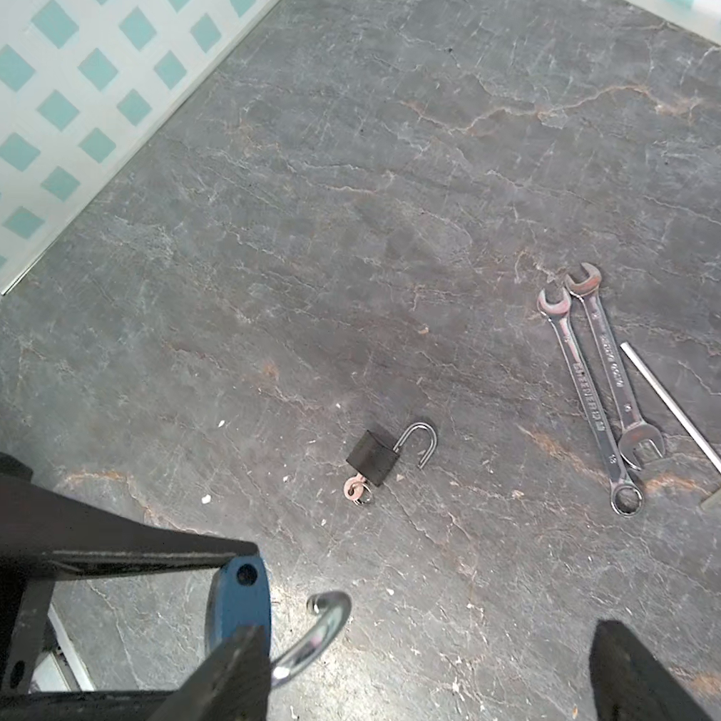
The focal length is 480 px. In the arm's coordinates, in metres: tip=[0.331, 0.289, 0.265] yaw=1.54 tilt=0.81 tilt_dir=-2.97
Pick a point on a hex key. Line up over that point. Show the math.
Hex key: pixel (675, 419)
Going straight down, the gripper lands at: (501, 584)
Error right in the picture ~ 0.126 m
Error up in the picture ~ 0.101 m
Picture right, in the arm's axes = (cos(yaw), sin(yaw)) = (cos(1.54), sin(1.54)) = (0.031, 1.000)
Picture up, in the arm's axes = (-sin(yaw), cos(yaw)) = (-1.000, 0.031)
Move = error right * picture right + error up * picture up = 0.126 * (0.031, 1.000) + 0.101 * (-1.000, 0.031) = (-0.097, 0.129) m
Goal = tip + move = (0.331, 0.289) + (-0.097, 0.129) = (0.234, 0.418) m
Length of the move = sqrt((-0.097)**2 + 0.129**2) = 0.161 m
Already lined up (within 0.02 m)? 0.161 >= 0.02, so no
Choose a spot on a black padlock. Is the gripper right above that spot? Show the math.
Black padlock: pixel (376, 457)
Going straight down, the gripper lands at: (501, 584)
Error right in the picture ~ -0.089 m
Error up in the picture ~ 0.083 m
Picture right, in the arm's axes = (cos(yaw), sin(yaw)) = (cos(1.54), sin(1.54)) = (0.031, 1.000)
Picture up, in the arm's axes = (-sin(yaw), cos(yaw)) = (-1.000, 0.031)
Move = error right * picture right + error up * picture up = -0.089 * (0.031, 1.000) + 0.083 * (-1.000, 0.031) = (-0.086, -0.086) m
Goal = tip + move = (0.331, 0.289) + (-0.086, -0.086) = (0.245, 0.203) m
Length of the move = sqrt((-0.086)**2 + (-0.086)**2) = 0.122 m
Lined up (within 0.02 m)? 0.122 >= 0.02, so no
